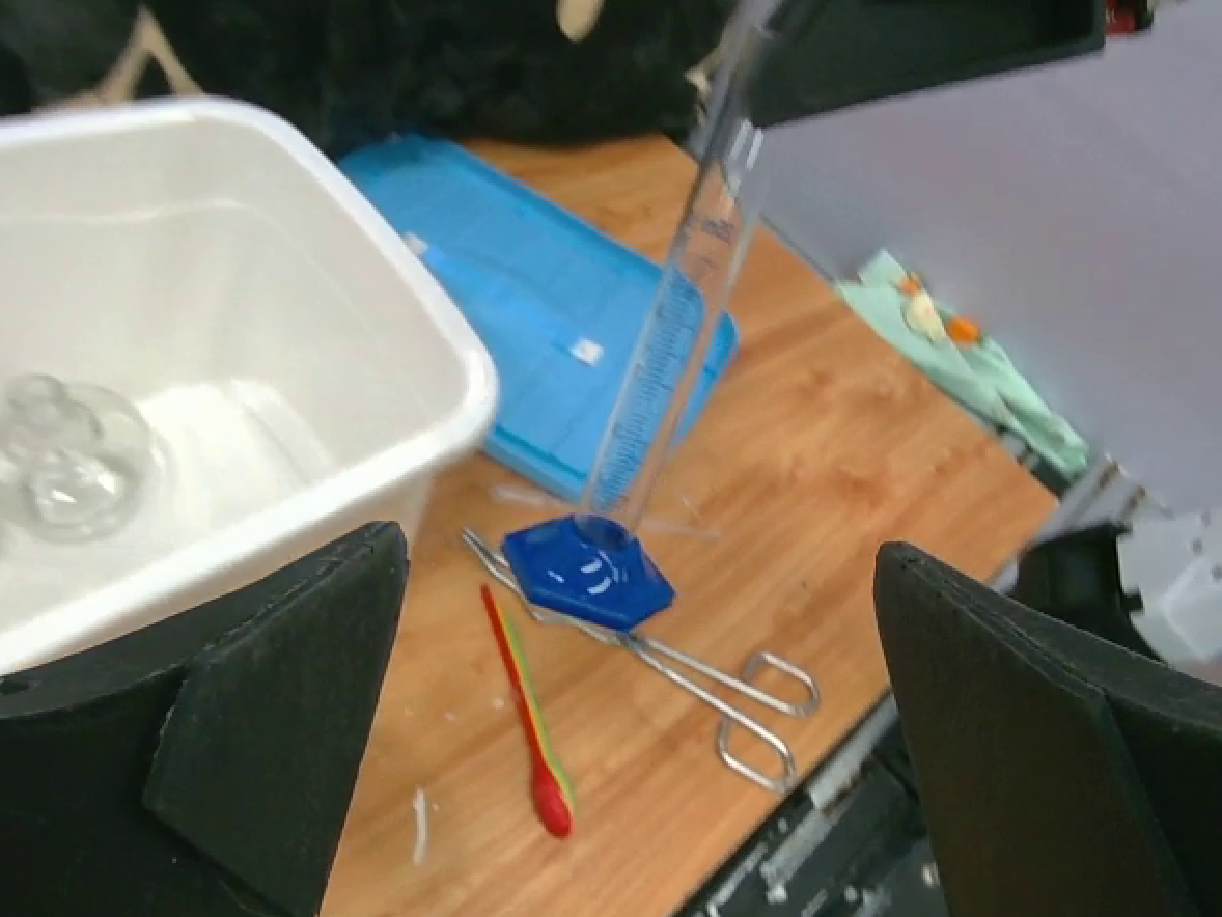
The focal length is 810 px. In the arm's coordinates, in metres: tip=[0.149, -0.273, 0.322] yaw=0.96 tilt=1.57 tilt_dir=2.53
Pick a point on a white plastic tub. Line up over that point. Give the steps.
White plastic tub: at (169, 254)
Going straight down, the gripper lands at: (441, 894)
Error right in the picture: about -0.199 m
Error up in the picture: about 0.258 m
Picture right, in the arm's axes = (cos(yaw), sin(yaw)) = (cos(0.96), sin(0.96)) = (0.574, 0.819)
Picture up, in the arm's axes = (-sin(yaw), cos(yaw)) = (-0.819, 0.574)
Move = error right * picture right + error up * picture up = -0.199 * (0.574, 0.819) + 0.258 * (-0.819, 0.574) = (-0.326, -0.015) m
New position = tip + move = (0.149, -0.273) + (-0.326, -0.015) = (-0.177, -0.288) m
Length of the move = sqrt((-0.326)^2 + (-0.015)^2) = 0.326 m
Lined up before moving (within 0.02 m)? 0.326 >= 0.02, so no
